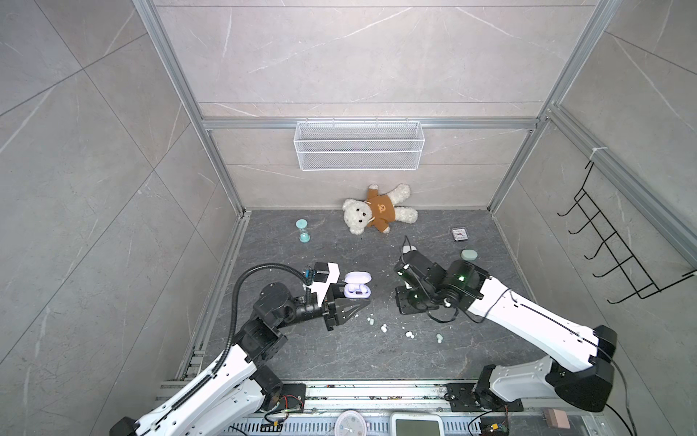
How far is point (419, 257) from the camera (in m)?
0.54
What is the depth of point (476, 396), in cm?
73.1
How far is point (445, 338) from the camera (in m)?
0.87
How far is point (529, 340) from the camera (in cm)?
45.1
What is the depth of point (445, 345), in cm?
84.9
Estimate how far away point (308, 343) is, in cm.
84.9
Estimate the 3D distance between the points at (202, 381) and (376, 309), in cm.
57.6
